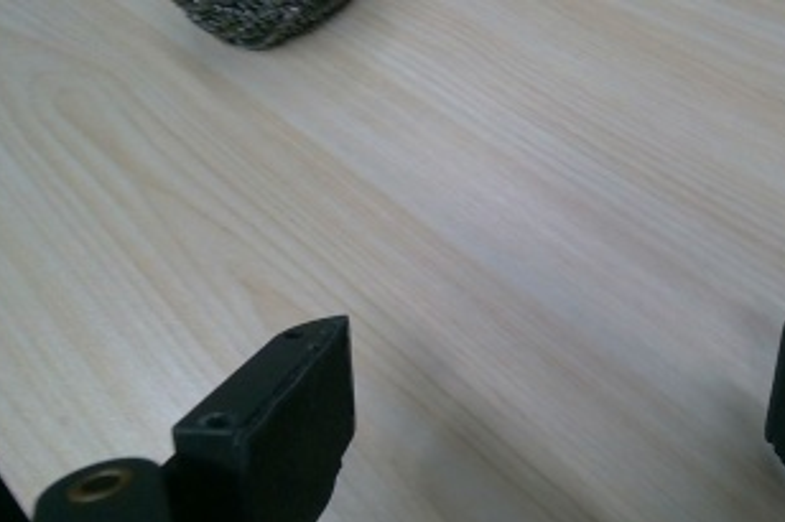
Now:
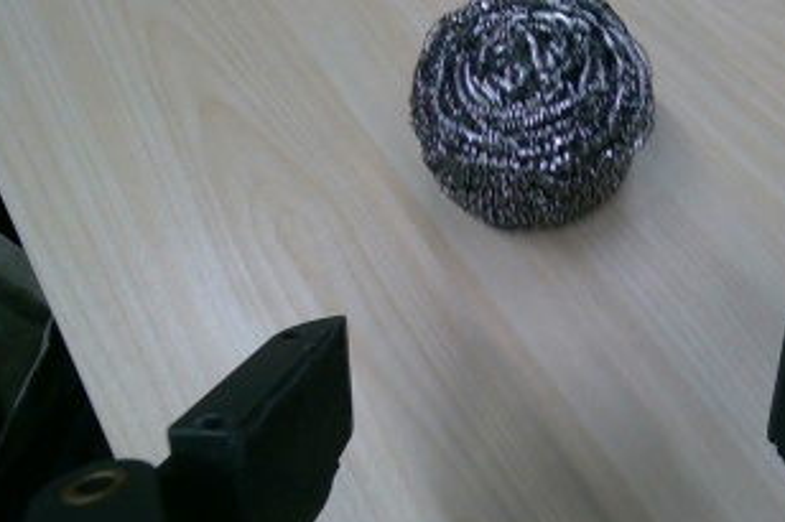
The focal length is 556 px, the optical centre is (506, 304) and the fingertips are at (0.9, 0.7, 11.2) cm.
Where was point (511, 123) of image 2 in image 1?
out of view
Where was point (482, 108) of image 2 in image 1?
out of view
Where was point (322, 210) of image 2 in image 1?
[97, 80]
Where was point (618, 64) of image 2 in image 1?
out of view
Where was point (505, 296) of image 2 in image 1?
[289, 109]
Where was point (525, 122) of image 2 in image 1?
out of view
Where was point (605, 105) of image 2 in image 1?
out of view
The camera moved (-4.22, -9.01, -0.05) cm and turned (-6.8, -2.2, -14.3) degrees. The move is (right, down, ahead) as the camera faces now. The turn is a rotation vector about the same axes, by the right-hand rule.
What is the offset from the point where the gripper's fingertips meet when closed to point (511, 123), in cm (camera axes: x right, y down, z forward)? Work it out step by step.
In image 1: out of view, so can't triangulate
Depth: about 12.5 cm
Right of the camera = (x - centre x) * depth / focal length = (511 - 506) * 12.5 / 556 = 0.1 cm
Down from the camera = (y - centre y) * depth / focal length = (123 - 304) * 12.5 / 556 = -4.1 cm
From the fingertips = (right, down, depth) - fingertips = (0.1, -4.1, 12.5) - (0.9, 0.7, 11.2) = (-0.8, -4.8, 1.3) cm
Is that point where the fingertips would close? no
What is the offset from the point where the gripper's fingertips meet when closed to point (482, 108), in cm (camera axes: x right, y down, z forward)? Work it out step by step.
In image 1: out of view, so can't triangulate
Depth: about 12.7 cm
Right of the camera = (x - centre x) * depth / focal length = (482 - 506) * 12.7 / 556 = -0.5 cm
Down from the camera = (y - centre y) * depth / focal length = (108 - 304) * 12.7 / 556 = -4.5 cm
From the fingertips = (right, down, depth) - fingertips = (-0.5, -4.5, 12.7) - (0.9, 0.7, 11.2) = (-1.4, -5.2, 1.5) cm
Is that point where the fingertips would close? no
